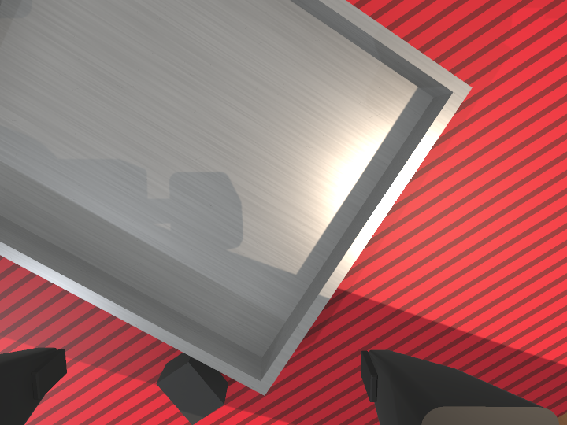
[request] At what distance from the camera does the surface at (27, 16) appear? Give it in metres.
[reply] Roughly 0.23 m.
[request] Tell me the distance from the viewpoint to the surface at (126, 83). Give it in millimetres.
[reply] Roughly 239 mm.
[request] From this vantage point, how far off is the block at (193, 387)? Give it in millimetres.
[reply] Roughly 256 mm.
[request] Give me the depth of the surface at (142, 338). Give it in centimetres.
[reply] Roughly 27 cm.
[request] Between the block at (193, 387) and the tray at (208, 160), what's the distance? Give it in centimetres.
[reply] Roughly 15 cm.
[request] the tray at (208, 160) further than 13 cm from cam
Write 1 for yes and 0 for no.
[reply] 1
